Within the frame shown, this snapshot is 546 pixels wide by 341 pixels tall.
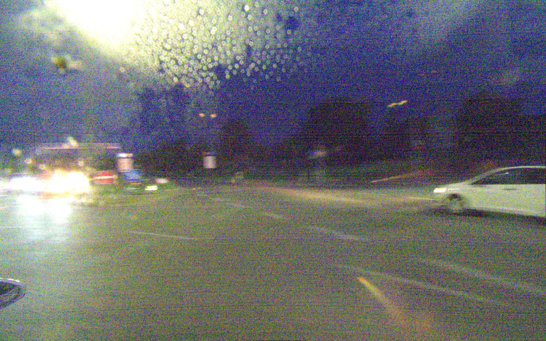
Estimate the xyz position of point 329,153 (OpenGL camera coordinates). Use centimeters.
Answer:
(918, 350, -4564)

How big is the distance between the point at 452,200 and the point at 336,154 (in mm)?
30321

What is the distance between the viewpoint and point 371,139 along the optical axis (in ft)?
132

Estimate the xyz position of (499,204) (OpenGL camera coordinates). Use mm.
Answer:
(5917, -729, -7318)

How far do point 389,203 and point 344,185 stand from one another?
11.2 meters

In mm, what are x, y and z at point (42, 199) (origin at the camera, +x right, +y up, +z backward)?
(-12855, -1285, -15555)

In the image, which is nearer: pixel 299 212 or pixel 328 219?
pixel 328 219

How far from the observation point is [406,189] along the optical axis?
17.7m

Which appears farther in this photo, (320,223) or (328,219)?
(328,219)

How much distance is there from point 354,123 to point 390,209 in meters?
29.7

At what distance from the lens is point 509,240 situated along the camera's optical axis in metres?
5.55

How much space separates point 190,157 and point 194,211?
65718 mm

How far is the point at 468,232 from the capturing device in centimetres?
629

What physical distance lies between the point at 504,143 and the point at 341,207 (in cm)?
4058

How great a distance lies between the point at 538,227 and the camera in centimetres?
664

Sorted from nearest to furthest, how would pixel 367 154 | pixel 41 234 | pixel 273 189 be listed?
1. pixel 41 234
2. pixel 273 189
3. pixel 367 154

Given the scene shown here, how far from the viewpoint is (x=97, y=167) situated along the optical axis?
48.3 feet

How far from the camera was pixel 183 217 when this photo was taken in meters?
8.97

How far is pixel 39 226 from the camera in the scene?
25.4 ft

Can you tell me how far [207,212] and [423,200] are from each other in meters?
9.12

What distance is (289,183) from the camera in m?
26.6

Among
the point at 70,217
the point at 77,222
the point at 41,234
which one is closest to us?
the point at 41,234

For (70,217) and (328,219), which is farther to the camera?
(70,217)
